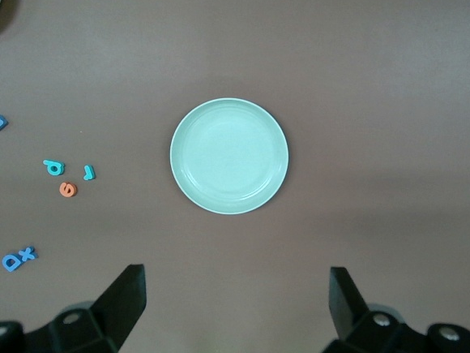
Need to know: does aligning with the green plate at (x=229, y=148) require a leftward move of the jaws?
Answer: yep
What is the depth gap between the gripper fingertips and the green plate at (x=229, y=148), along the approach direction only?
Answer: 39.0 centimetres
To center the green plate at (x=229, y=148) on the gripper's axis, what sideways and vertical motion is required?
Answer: left 4.0 centimetres and up 3.5 centimetres
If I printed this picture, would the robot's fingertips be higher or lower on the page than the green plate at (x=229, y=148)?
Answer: lower
